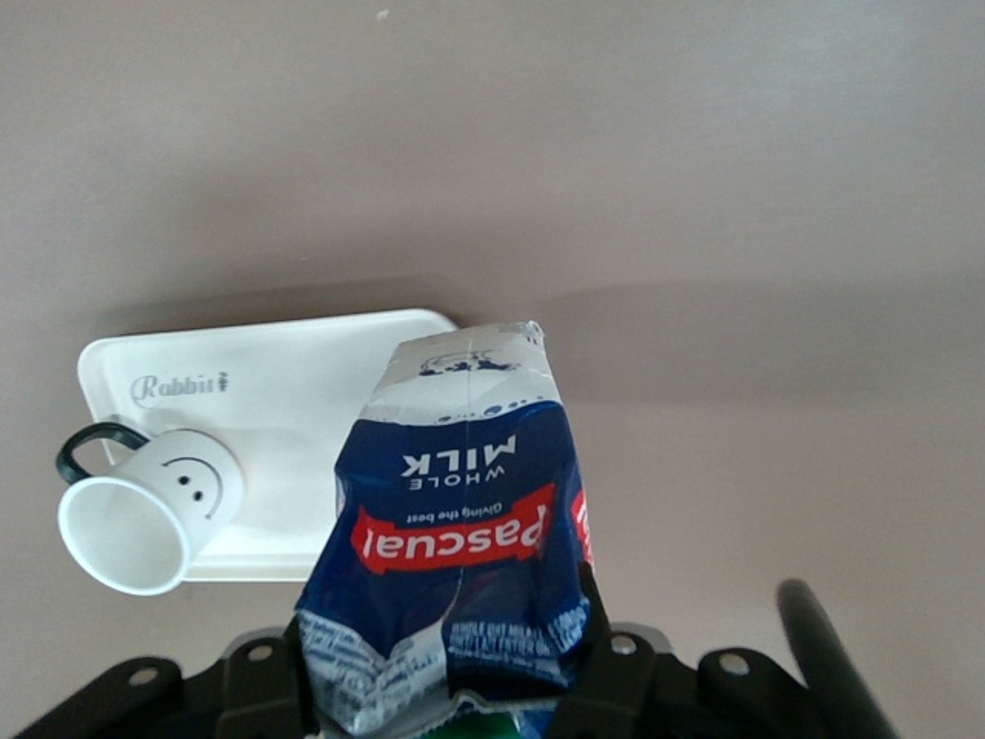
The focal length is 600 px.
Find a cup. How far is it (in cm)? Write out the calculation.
Position in the image: (134, 524)
Endpoints: (138, 593), (153, 440)
Size in the image = √((153 - 138)² + (593 - 440)²) = 154 px
True size ≈ 10.8 cm
Distance = focal length · true size / size in the image = 600 · 10.8 / 154 = 42.1 cm
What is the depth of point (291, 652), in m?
0.114
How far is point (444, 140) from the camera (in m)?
0.371
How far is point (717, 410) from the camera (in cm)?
40.6
